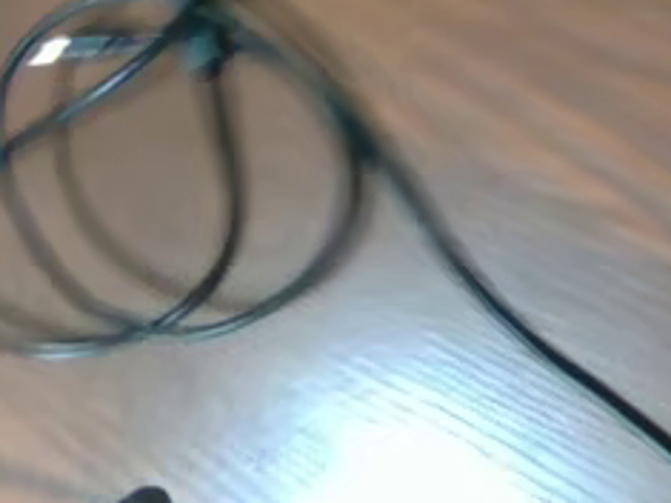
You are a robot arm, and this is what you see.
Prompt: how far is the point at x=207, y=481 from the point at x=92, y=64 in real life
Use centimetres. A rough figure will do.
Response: 17 cm

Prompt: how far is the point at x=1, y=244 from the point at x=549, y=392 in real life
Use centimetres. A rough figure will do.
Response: 24 cm

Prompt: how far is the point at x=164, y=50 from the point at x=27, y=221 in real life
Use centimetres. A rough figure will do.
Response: 9 cm

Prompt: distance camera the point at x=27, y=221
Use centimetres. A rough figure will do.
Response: 41 cm

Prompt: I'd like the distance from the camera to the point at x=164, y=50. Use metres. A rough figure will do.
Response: 0.38 m

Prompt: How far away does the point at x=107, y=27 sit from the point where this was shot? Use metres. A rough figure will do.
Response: 0.39 m

